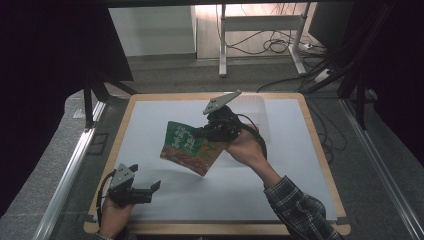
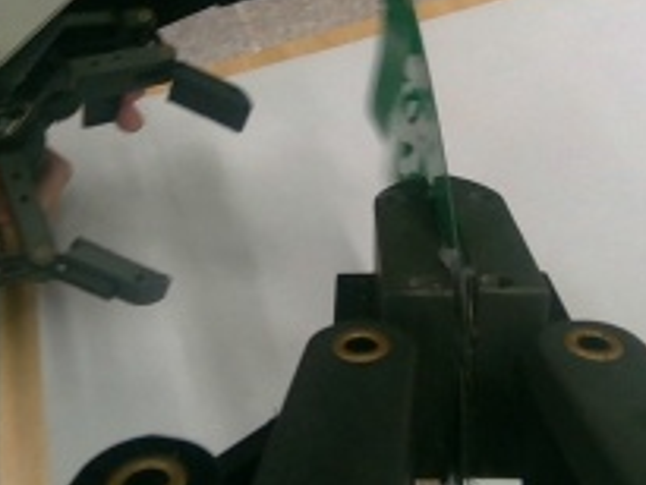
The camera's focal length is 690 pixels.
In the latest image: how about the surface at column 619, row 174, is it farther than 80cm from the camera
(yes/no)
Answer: no
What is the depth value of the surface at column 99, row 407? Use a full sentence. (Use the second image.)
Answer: The surface at column 99, row 407 sits 34cm from the camera.
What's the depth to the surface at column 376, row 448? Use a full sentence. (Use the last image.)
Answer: From the lens, the surface at column 376, row 448 is about 6cm away.
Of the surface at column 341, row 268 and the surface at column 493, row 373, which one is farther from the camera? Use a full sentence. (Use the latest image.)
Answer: Of the surface at column 493, row 373 and the surface at column 341, row 268, the one sitting further away is the surface at column 341, row 268.
